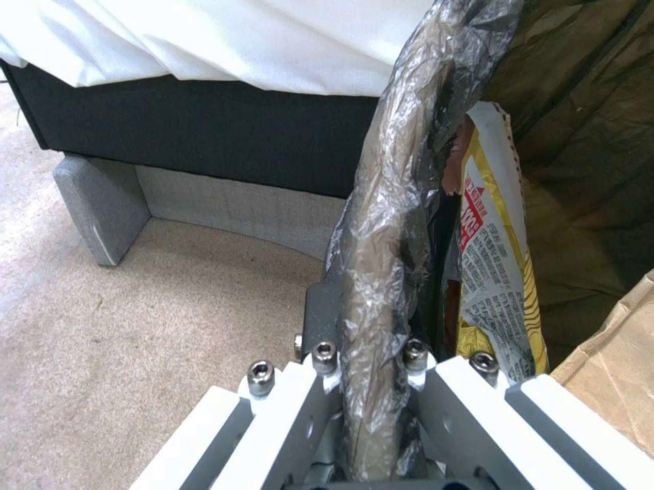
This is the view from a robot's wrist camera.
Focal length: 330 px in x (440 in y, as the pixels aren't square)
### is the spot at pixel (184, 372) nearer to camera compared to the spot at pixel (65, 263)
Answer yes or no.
Yes

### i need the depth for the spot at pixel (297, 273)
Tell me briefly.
23.4 in from the camera.

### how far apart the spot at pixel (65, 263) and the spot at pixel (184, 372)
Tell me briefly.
About 11.8 in.

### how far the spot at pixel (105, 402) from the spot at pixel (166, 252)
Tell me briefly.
roughly 8.8 in

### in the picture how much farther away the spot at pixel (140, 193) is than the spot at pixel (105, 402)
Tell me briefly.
Just about 7.1 in.

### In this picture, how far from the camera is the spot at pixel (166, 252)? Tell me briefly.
Approximately 24.3 in.

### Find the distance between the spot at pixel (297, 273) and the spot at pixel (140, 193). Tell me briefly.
Straight line: 13.1 in.

